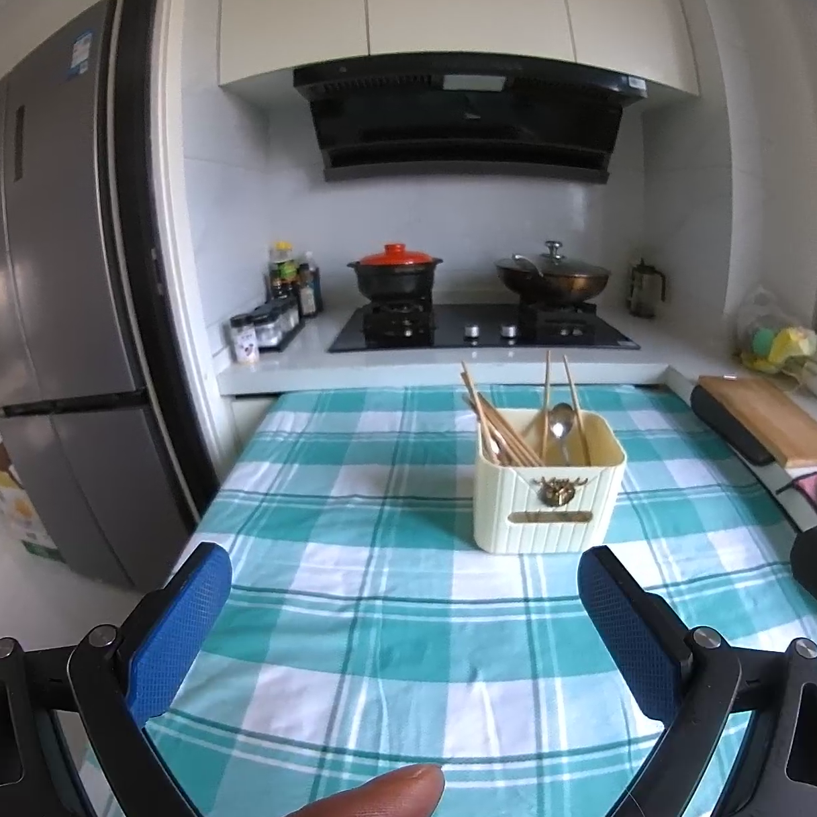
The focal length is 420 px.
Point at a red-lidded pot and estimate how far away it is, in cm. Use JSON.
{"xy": [392, 274], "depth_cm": 98.2}
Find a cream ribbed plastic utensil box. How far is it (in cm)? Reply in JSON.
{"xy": [511, 519], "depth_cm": 43.4}
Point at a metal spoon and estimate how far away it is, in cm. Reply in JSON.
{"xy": [560, 419], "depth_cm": 49.1}
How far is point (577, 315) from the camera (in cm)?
99.6
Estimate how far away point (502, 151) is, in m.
0.993
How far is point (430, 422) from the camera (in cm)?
74.2
